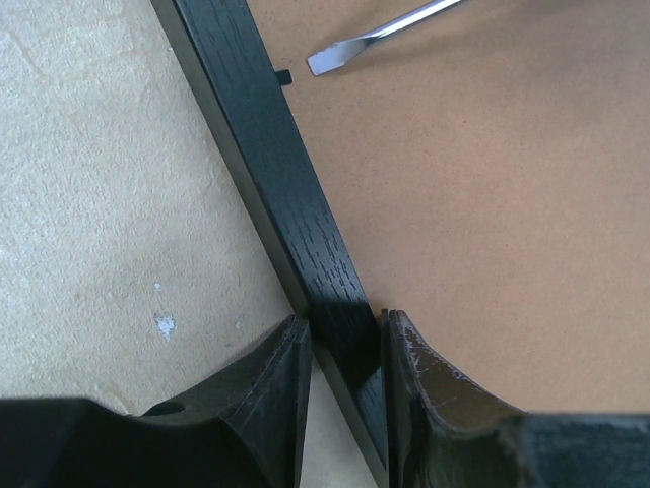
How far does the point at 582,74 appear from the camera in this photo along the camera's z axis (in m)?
0.18

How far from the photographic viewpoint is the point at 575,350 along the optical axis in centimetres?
19.6

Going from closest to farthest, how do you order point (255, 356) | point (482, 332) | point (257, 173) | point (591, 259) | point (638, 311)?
point (255, 356) < point (257, 173) < point (482, 332) < point (591, 259) < point (638, 311)

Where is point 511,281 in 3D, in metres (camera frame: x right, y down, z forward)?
(0.078, 0.015, 0.175)

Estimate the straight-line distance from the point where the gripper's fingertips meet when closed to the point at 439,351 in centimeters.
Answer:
4.1

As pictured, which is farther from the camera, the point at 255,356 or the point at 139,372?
the point at 139,372

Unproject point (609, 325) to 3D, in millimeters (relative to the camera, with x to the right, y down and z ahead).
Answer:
(144, 41, 205)

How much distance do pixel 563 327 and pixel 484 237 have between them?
0.07 meters

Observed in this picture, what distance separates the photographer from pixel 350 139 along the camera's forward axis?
141 mm

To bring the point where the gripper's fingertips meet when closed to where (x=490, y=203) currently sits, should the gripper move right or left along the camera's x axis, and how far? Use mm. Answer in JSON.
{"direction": "right", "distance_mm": 57}

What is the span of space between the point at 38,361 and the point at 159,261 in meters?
0.04

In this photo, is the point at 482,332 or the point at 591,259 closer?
the point at 482,332

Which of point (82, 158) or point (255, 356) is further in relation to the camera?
point (82, 158)

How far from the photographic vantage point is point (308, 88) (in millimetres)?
134

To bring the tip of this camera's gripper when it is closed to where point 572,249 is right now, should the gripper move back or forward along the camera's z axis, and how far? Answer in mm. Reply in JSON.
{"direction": "forward", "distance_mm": 40}

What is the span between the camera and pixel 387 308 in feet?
0.50

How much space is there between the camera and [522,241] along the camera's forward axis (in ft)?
0.57

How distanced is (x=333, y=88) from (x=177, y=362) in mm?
100

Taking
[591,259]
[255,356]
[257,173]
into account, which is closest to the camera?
[255,356]

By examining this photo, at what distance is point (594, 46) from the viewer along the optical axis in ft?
0.59

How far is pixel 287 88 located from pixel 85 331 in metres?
0.09

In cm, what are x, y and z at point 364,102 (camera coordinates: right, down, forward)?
(1.3, -4.6, 14.1)

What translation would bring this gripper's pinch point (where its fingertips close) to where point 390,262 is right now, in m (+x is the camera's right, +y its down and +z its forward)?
(0.015, -0.020, 0.003)

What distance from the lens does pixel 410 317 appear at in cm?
15.6

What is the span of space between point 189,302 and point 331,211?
5.4 centimetres

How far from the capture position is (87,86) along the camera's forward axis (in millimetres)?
129
